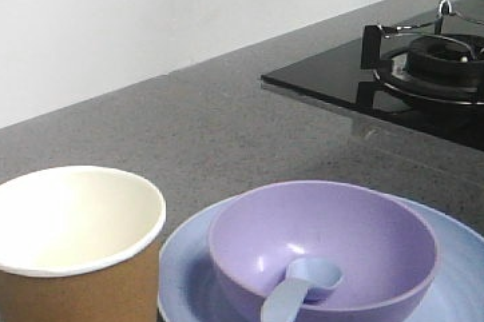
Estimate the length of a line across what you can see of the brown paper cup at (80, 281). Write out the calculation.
Physical size ~ 7.6 cm
Edge pixels: (0, 315), (158, 250)
Apparent size = sqrt((158 - 0)**2 + (315 - 250)**2) = 171 px
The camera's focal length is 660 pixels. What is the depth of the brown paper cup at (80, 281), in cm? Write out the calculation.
Depth = focal length * physical size / apparent size = 660 * 7.6 / 171 = 29.3 cm
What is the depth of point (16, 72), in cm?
69.4
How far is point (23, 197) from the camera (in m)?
0.329
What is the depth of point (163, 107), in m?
0.732
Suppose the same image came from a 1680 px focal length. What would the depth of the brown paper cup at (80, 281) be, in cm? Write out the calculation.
Depth = focal length * physical size / apparent size = 1680 * 7.6 / 171 = 74.7 cm
